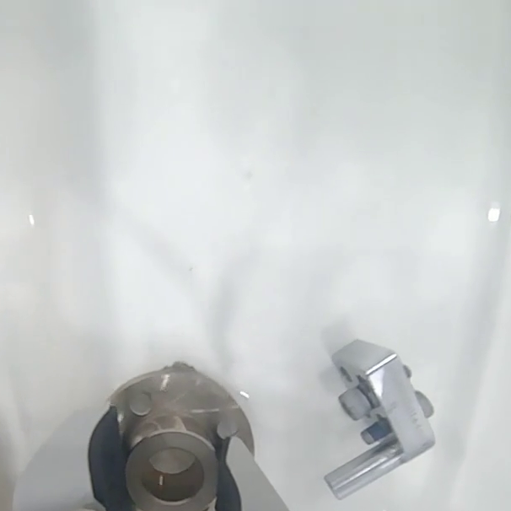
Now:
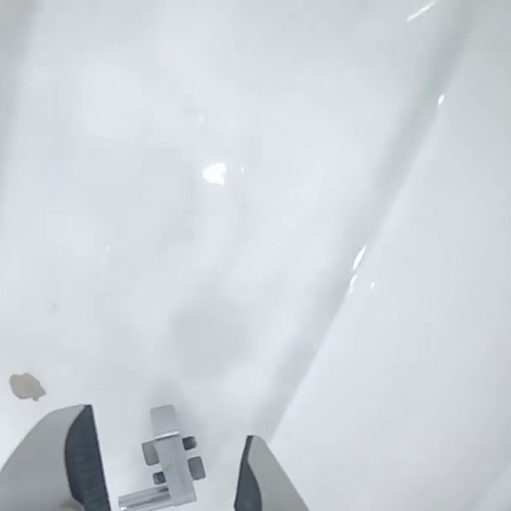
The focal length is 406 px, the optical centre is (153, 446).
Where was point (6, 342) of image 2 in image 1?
[146, 330]
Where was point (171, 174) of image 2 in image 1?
[281, 55]
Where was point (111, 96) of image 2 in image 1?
out of view
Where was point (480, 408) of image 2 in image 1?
out of view
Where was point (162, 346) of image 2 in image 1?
[328, 266]
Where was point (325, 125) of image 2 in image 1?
out of view
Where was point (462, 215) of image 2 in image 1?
out of view
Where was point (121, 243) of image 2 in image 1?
[247, 157]
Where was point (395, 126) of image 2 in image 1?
out of view
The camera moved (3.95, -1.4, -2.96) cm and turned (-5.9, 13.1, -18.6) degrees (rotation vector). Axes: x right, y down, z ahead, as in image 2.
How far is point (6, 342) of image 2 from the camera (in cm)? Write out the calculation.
Match in image 1: (146, 330)
Lens distortion: small
With the camera's turn undone = (146, 330) rotated by (5.9, -13.1, 18.6) degrees = (98, 270)
Shift in x = 98 - 6 = 92 px
Pixels from centre = 98 - 153 = -55 px
Depth = (focal length × move right - pixels from centre × move ahead) / shift = (406 × 3.95 - (-55) × (-2.96)) / 92 = (1603.7 - 162.8) / 92 = 1440.9 / 92 = 15.7 cm
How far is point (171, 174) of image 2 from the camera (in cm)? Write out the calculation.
Match in image 1: (281, 55)
Lens distortion: too large to triangulate
Depth by eye ≈ 13.0 cm
